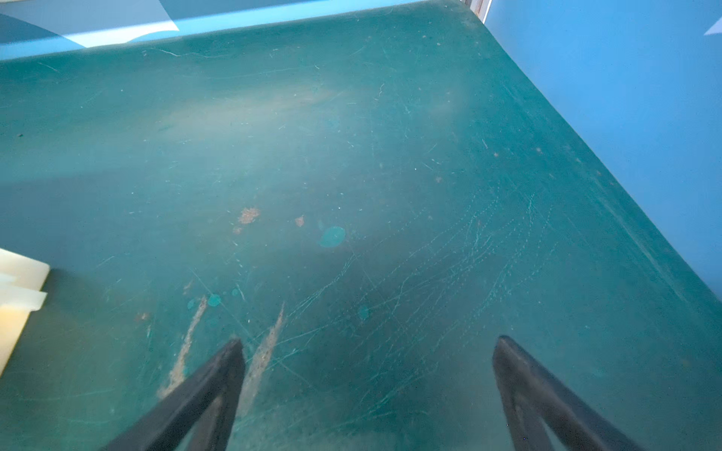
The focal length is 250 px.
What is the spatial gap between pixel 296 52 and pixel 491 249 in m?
0.298

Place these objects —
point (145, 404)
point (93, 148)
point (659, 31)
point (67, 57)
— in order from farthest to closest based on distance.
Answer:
point (67, 57)
point (93, 148)
point (659, 31)
point (145, 404)

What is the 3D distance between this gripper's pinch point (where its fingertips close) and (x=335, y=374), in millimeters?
67

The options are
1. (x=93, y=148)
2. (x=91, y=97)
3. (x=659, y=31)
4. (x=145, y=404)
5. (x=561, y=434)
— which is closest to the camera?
(x=561, y=434)

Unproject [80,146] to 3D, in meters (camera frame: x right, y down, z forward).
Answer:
(-0.262, -0.056, 0.234)

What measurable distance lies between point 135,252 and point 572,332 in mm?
301

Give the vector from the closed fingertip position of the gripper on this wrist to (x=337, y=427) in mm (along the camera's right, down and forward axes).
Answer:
(-12, 58, 41)

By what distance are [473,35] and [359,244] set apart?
0.315 m

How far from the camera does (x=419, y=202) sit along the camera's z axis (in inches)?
8.02

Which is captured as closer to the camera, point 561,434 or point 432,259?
point 561,434

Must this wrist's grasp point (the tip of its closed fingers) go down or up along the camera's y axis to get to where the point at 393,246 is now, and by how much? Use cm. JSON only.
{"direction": "up", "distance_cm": 2.6}

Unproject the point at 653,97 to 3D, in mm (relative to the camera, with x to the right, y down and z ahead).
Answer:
(231, -83, 199)

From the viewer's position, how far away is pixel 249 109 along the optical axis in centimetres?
25.8

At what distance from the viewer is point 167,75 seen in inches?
11.31

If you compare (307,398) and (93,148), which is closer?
(307,398)

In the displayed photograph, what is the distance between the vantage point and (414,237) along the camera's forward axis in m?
0.189

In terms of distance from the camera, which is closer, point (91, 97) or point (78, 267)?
point (78, 267)

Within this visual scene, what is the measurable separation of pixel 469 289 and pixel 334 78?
0.796 feet

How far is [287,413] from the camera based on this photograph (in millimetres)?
138

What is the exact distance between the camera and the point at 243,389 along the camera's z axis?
143 mm

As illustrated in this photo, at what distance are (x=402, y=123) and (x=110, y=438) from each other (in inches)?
11.12

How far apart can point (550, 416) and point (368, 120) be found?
0.761 ft

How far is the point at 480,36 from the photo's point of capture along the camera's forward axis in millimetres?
330

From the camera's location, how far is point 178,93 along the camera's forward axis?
0.271 meters

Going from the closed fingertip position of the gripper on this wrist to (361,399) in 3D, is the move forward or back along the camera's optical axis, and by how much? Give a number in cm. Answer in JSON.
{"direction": "forward", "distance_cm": 4.7}

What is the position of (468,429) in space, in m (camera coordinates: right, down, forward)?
(0.057, 0.110, 0.135)

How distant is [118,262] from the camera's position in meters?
0.180
